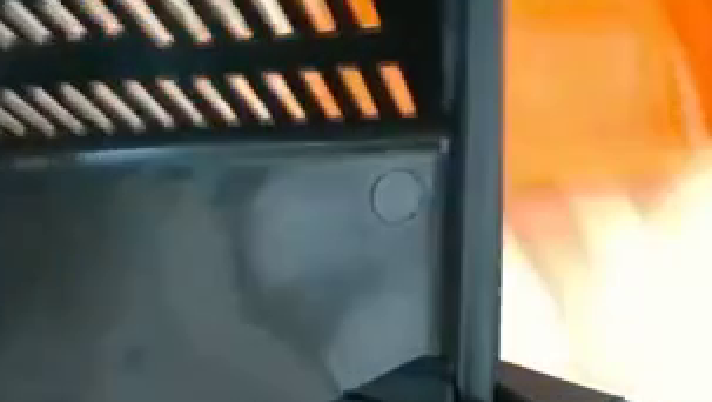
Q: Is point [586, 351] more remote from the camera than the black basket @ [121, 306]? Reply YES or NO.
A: YES
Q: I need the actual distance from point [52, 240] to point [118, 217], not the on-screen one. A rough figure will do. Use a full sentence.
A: Between point [52, 240] and point [118, 217], the distance is 2 cm.
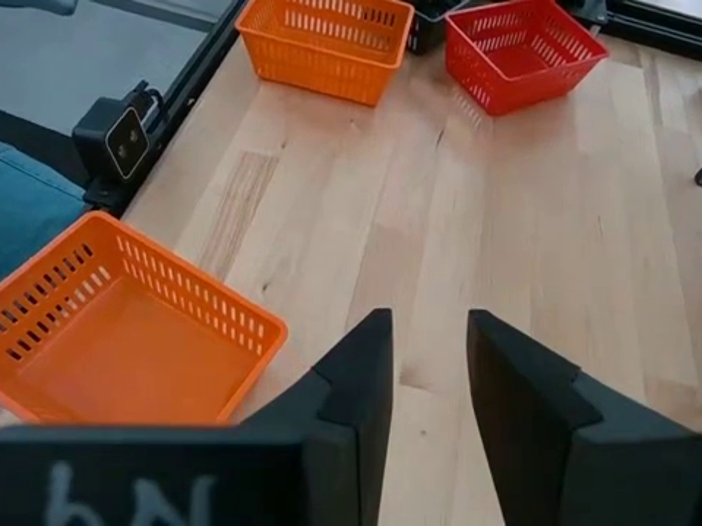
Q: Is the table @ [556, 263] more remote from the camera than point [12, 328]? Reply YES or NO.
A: YES
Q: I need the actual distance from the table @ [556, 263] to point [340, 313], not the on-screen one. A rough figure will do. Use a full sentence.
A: Between the table @ [556, 263] and point [340, 313], the distance is 19 cm.
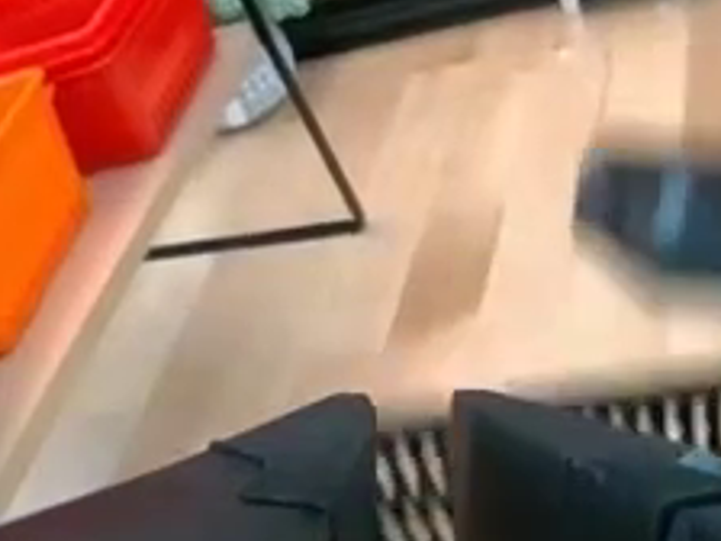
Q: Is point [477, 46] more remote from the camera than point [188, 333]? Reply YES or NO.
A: YES
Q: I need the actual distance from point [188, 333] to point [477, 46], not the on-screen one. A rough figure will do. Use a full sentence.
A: Between point [188, 333] and point [477, 46], the distance is 34 cm.
